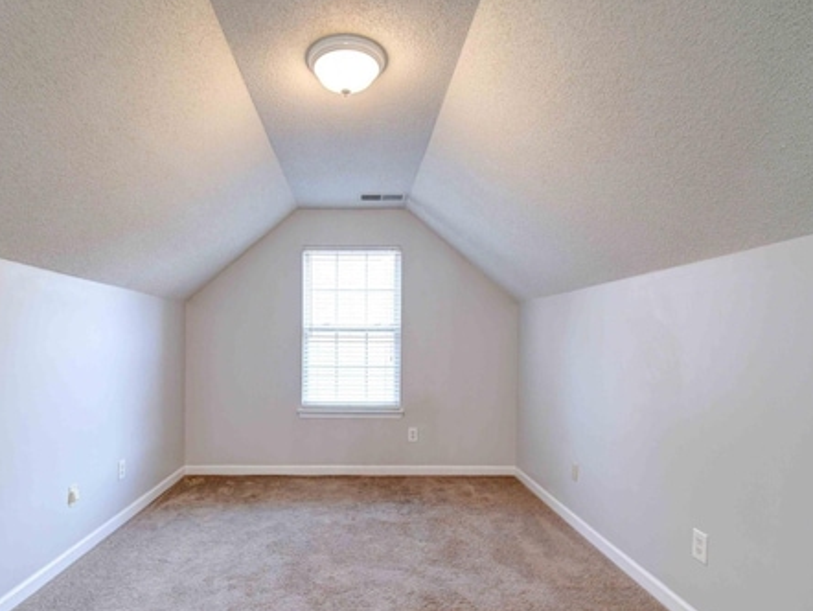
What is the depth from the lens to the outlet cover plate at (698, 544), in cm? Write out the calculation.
Edge pixels: (699, 529), (699, 562)
Physical size across the line of sight ≈ 14.4 cm
Apparent size = 562 − 529 = 33 px
Focal length ≈ 460 px
Distance = focal length × physical size / apparent size = 460 × 14.4 / 33 = 200.7 cm
